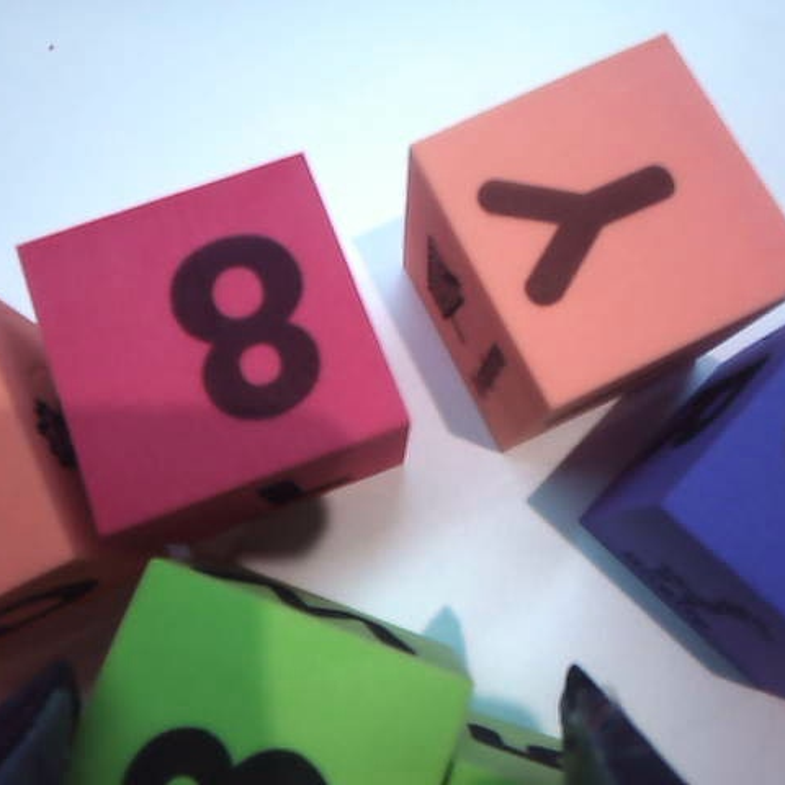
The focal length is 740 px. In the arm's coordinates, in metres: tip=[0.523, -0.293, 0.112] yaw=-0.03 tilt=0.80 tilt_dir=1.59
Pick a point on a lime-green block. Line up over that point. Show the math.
Lime-green block: at (278, 689)
Going straight down, the gripper lands at: (325, 684)
Offset right in the image ≈ -0.006 m
Offset up in the image ≈ -0.001 m
Image right, in the arm's axes = (cos(yaw), sin(yaw)) = (cos(-0.03), sin(-0.03)) = (1.000, -0.030)
Image up, in the arm's axes = (-sin(yaw), cos(yaw)) = (0.030, 1.000)
Move = offset right × image right + offset up × image up = -0.006 × (1.000, -0.030) + (-0.001) × (0.030, 1.000) = (-0.006, -0.001) m
Target = tip + move = (0.523, -0.293) + (-0.006, -0.001) = (0.517, -0.294) m
Distance to move = √((-0.006)² + (-0.001)²) = 0.006 m
Lined up to begin with (within 0.02 m)? 0.006 < 0.02, so yes
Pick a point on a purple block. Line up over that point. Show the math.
Purple block: at (766, 493)
Going straight down, the gripper lands at: (325, 684)
Offset right in the image ≈ 0.065 m
Offset up in the image ≈ 0.028 m
Image right, in the arm's axes = (cos(yaw), sin(yaw)) = (cos(-0.03), sin(-0.03)) = (1.000, -0.030)
Image up, in the arm's axes = (-sin(yaw), cos(yaw)) = (0.030, 1.000)
Move = offset right × image right + offset up × image up = 0.065 × (1.000, -0.030) + 0.028 × (0.030, 1.000) = (0.066, 0.026) m
Target = tip + move = (0.523, -0.293) + (0.066, 0.026) = (0.589, -0.267) m
Distance to move = √(0.066² + 0.026²) = 0.071 m
Lined up to begin with (within 0.02 m)? 0.071 ≥ 0.02, so no
